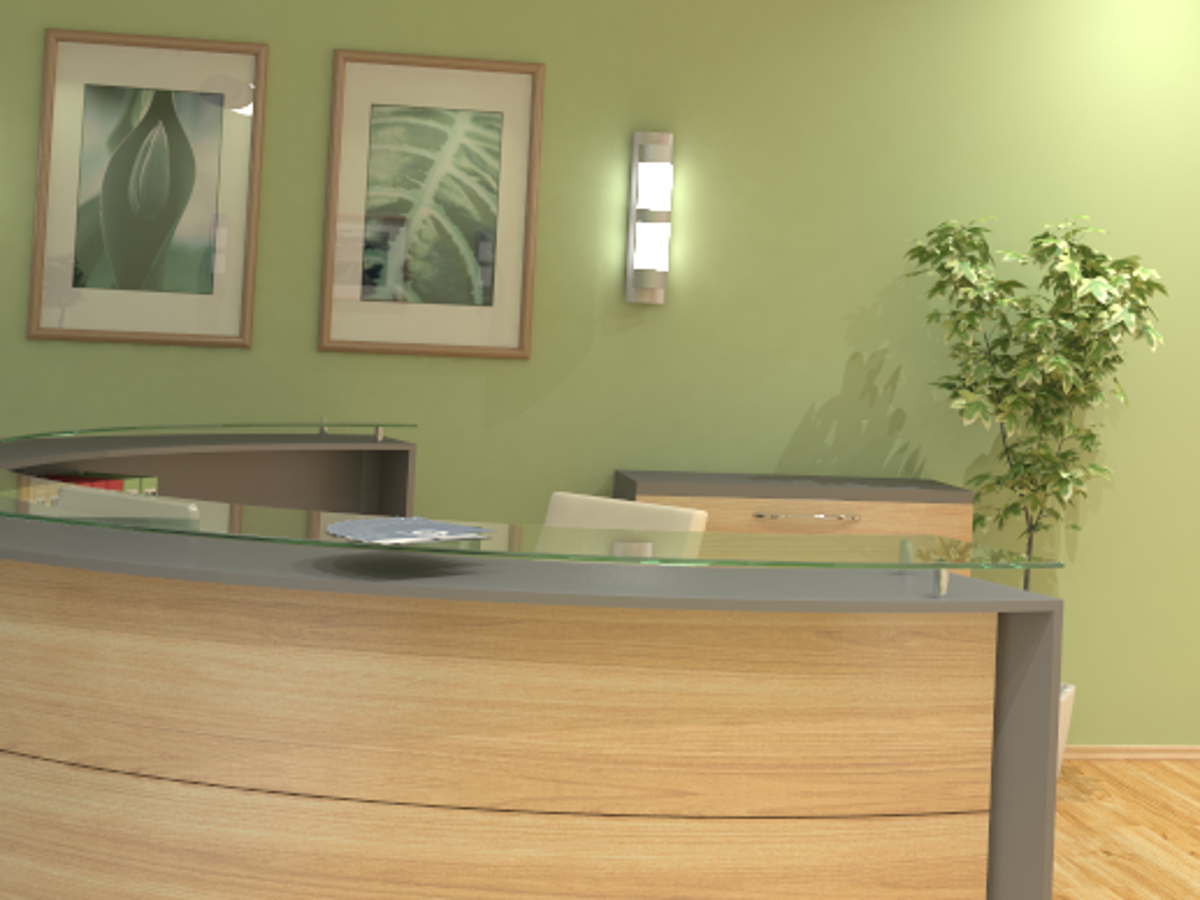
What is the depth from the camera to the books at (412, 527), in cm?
337.3
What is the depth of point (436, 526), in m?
3.404
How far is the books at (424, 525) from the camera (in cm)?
339.0
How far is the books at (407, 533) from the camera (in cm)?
327.2
